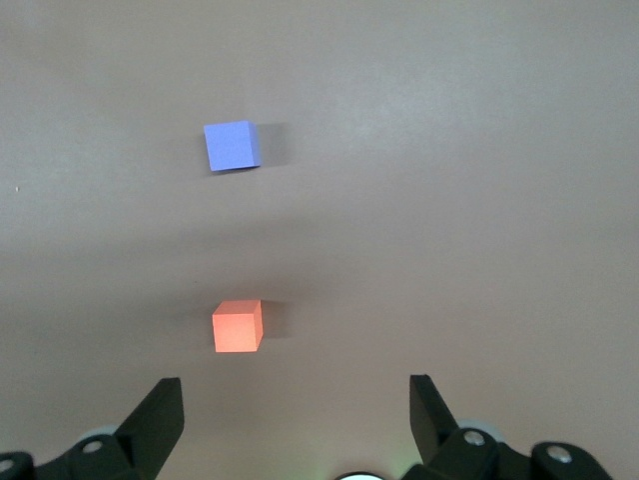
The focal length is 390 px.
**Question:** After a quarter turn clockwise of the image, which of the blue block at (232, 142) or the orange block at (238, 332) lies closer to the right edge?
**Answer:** The blue block

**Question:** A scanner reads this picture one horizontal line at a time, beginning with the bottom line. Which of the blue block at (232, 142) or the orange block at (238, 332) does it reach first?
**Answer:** The orange block

